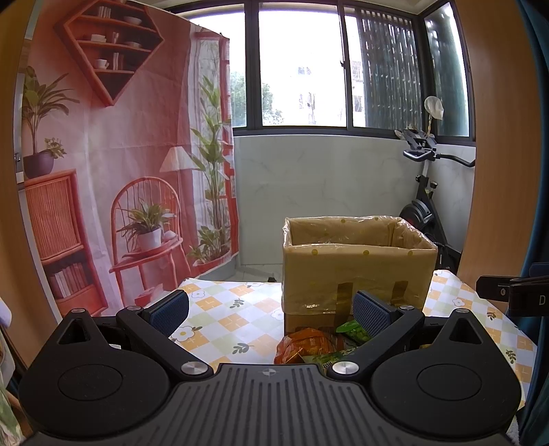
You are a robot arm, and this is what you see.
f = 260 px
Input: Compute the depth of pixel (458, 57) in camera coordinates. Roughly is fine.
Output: 1.21 meters
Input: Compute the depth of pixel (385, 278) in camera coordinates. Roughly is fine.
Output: 0.43 meters
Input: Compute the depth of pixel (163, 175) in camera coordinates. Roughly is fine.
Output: 1.12 meters
